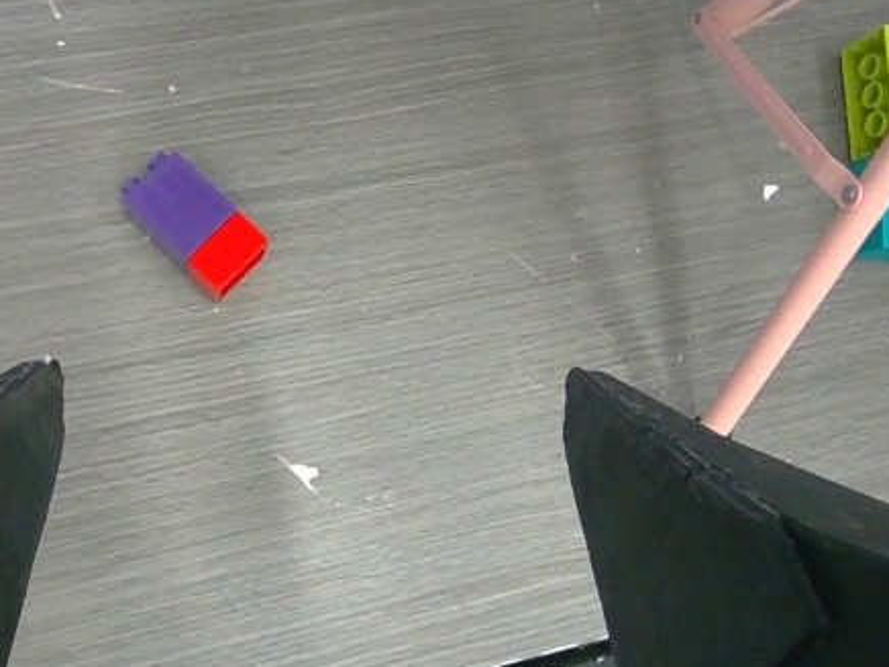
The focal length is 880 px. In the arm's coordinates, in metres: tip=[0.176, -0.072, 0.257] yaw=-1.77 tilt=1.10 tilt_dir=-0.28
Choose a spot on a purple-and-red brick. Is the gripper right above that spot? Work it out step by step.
Purple-and-red brick: pixel (196, 225)
Where the gripper would land: (235, 438)
Error right in the image ≈ -0.021 m
Error up in the image ≈ 0.088 m
Image right, in the arm's axes = (cos(yaw), sin(yaw)) = (cos(-1.77), sin(-1.77)) = (-0.198, -0.980)
Image up, in the arm's axes = (-sin(yaw), cos(yaw)) = (0.980, -0.198)
Move = error right * image right + error up * image up = -0.021 * (-0.198, -0.980) + 0.088 * (0.980, -0.198) = (0.090, 0.003) m
Target = tip + move = (0.176, -0.072) + (0.090, 0.003) = (0.266, -0.069) m
Distance to move = sqrt(0.090^2 + 0.003^2) = 0.090 m
Lined up (within 0.02 m)? 0.090 >= 0.02, so no
